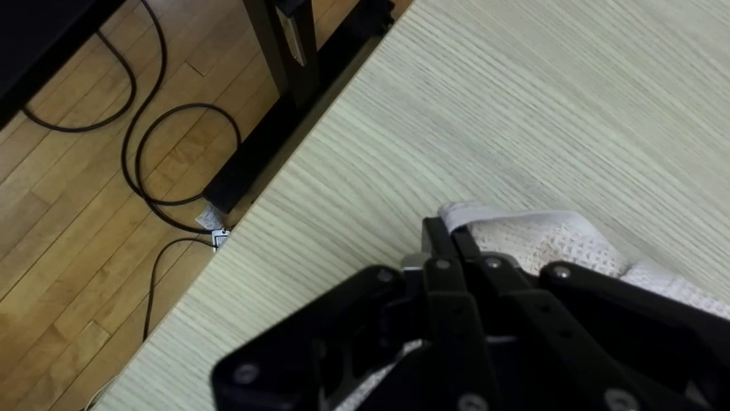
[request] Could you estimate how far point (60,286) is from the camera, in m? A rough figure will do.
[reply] The depth is 0.91 meters.
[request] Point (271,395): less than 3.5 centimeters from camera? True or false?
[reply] False
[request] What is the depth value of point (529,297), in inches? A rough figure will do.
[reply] Close to 4 inches.
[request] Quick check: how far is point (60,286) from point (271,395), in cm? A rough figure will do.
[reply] roughly 107 centimeters
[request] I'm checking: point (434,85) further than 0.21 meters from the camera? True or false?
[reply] True
